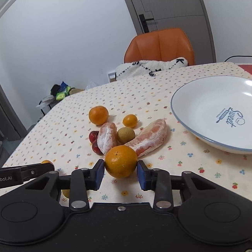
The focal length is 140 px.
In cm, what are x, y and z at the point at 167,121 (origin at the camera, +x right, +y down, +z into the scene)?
(7.1, -0.8, 24.0)

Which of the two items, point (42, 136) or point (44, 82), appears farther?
point (44, 82)

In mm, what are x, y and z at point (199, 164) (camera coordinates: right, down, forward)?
(88, 46, 152)

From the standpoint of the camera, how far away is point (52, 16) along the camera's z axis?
4.205 ft

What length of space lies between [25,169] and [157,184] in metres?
0.141

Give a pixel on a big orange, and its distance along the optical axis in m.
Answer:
(121, 161), 0.138 m

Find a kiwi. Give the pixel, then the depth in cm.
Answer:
(126, 135), 21.4 cm

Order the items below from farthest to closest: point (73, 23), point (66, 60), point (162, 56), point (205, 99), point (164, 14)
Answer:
point (66, 60), point (73, 23), point (164, 14), point (162, 56), point (205, 99)

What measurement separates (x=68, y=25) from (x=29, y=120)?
1916mm

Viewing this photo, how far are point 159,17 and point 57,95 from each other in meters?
1.600

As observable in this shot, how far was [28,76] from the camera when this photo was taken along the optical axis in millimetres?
1827

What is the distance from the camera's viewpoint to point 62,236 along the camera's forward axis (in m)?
0.036

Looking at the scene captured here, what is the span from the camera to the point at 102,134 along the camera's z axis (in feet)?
0.662

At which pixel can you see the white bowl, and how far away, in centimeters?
[195,116], 21.2 centimeters

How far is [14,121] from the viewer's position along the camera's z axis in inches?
85.49

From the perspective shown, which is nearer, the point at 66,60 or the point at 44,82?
the point at 66,60

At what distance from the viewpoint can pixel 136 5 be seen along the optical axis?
1.181 m

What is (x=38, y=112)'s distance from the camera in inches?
87.82

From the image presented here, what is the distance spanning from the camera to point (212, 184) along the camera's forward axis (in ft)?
0.226

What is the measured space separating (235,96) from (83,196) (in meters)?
0.288
